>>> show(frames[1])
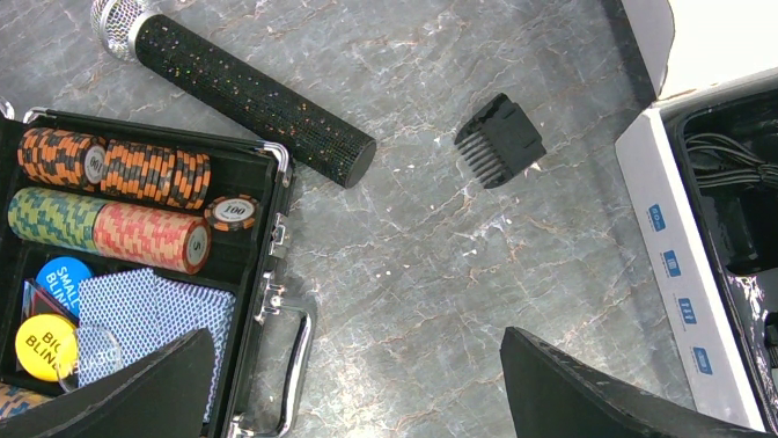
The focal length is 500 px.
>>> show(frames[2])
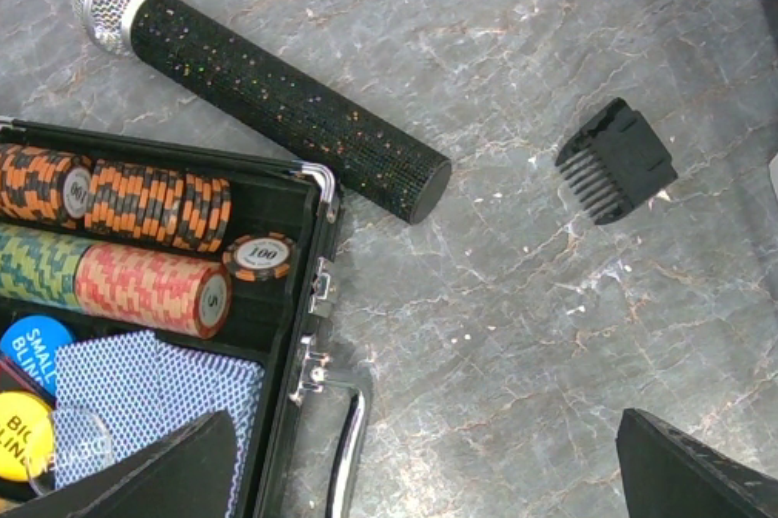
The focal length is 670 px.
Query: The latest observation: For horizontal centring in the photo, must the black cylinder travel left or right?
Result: Right
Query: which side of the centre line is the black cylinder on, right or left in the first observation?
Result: Left
